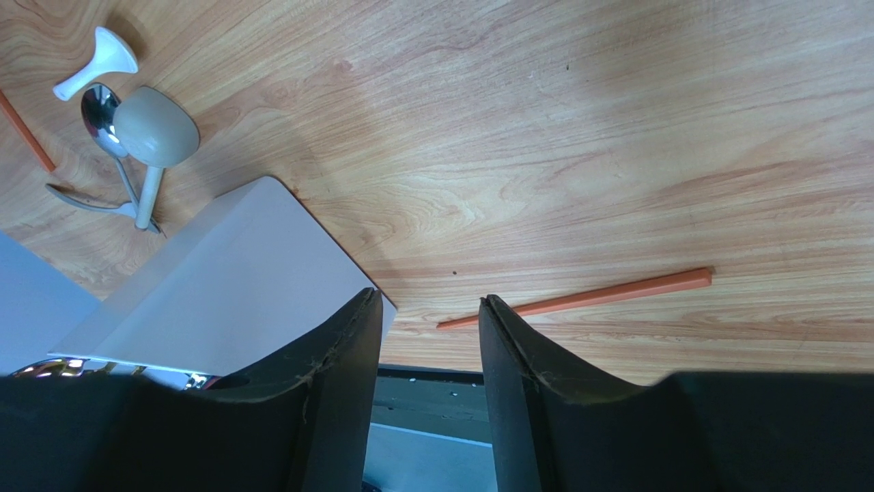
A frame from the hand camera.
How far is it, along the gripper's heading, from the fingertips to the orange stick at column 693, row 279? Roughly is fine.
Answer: That'd be 4 centimetres.
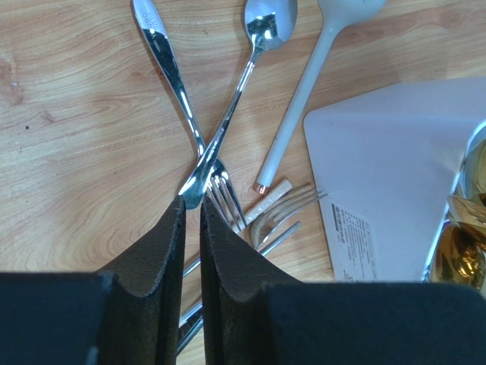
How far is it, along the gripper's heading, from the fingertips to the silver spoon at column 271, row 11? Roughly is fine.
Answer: That'd be 15 centimetres.
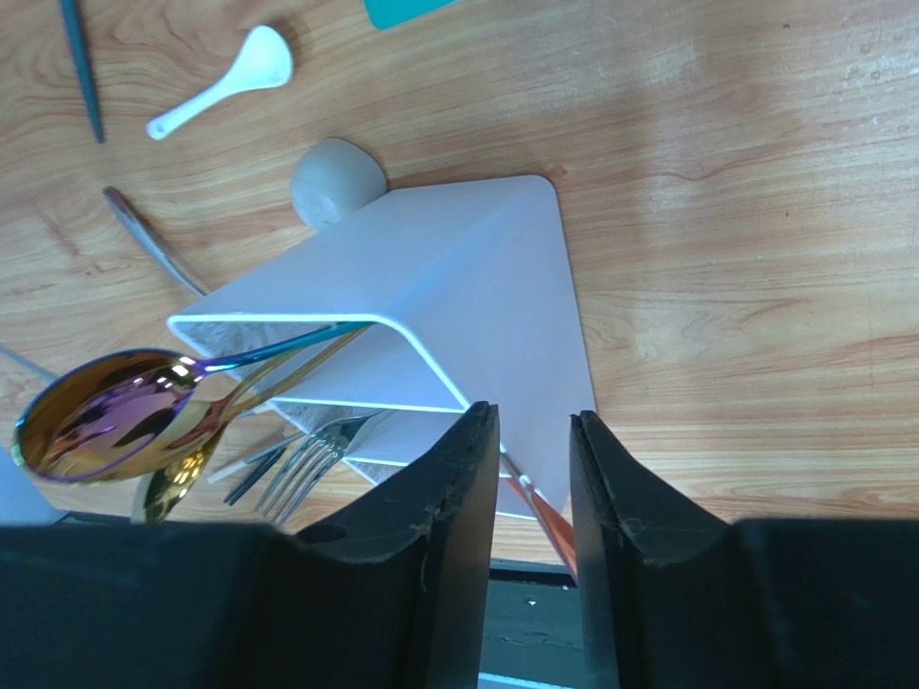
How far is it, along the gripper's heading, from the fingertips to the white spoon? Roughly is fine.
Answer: That'd be 20 centimetres.
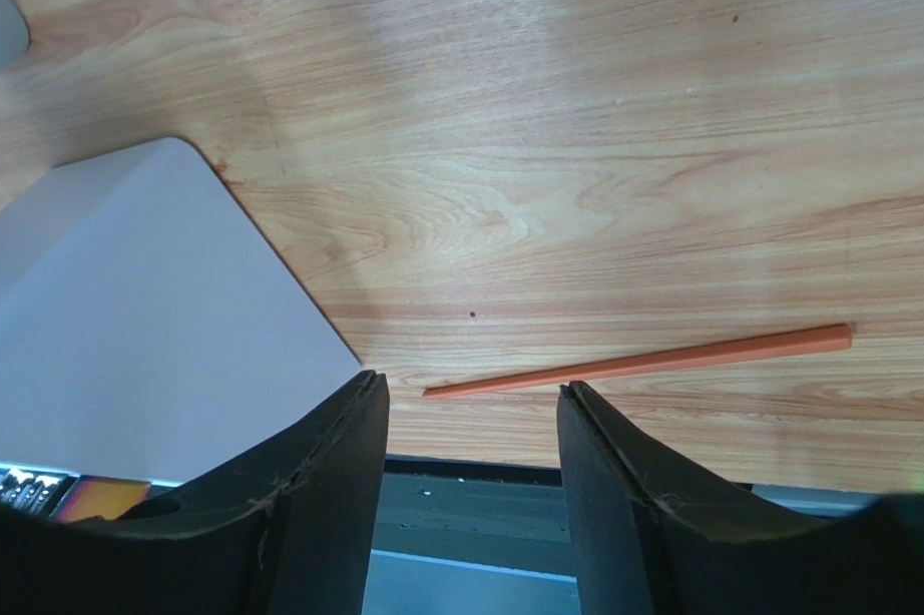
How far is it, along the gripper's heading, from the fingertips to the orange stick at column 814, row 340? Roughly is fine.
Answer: That'd be 5 centimetres.
